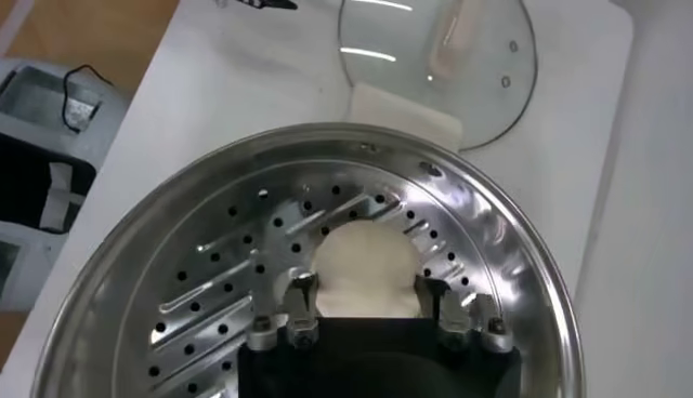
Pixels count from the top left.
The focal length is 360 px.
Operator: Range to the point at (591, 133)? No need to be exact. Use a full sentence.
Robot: The photo places the point at (591, 133) at a depth of 50 centimetres.
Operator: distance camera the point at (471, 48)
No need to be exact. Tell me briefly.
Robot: The point at (471, 48) sits 47 centimetres from the camera.
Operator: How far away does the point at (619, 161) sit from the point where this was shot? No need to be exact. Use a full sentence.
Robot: From where the picture was taken, the point at (619, 161) is about 49 centimetres away.
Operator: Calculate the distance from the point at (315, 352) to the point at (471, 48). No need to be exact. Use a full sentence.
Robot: The distance separating the point at (315, 352) and the point at (471, 48) is roughly 45 centimetres.
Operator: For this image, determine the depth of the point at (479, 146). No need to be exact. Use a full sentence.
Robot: The camera sees the point at (479, 146) at a depth of 46 centimetres.
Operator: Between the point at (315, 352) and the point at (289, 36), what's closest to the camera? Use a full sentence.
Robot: Depth-wise, of the point at (315, 352) and the point at (289, 36), the nearer is the point at (315, 352).
